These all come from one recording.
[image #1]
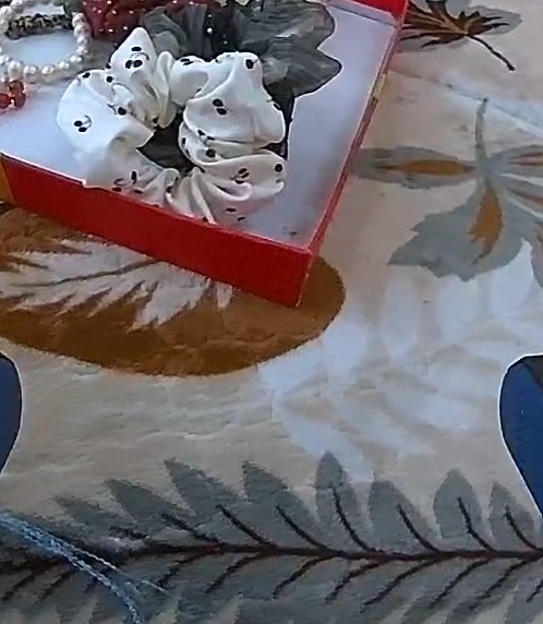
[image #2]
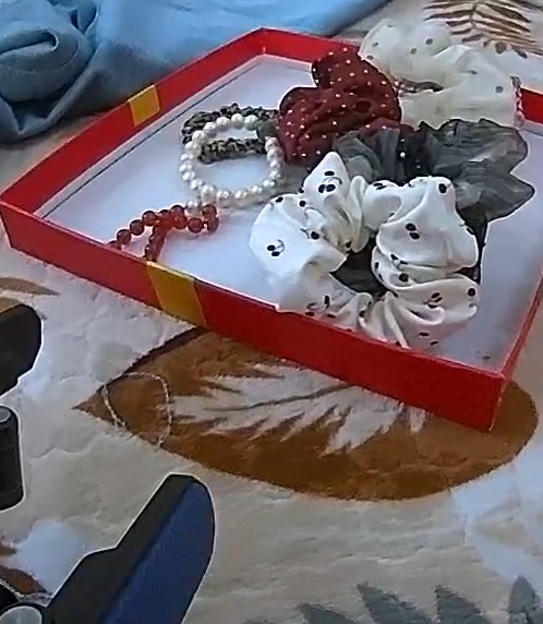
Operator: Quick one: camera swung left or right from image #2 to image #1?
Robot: right
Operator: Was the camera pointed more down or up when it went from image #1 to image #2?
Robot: up
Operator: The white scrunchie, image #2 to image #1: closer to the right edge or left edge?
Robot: left edge
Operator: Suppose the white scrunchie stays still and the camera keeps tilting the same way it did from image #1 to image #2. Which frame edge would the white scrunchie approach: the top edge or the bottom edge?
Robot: the bottom edge
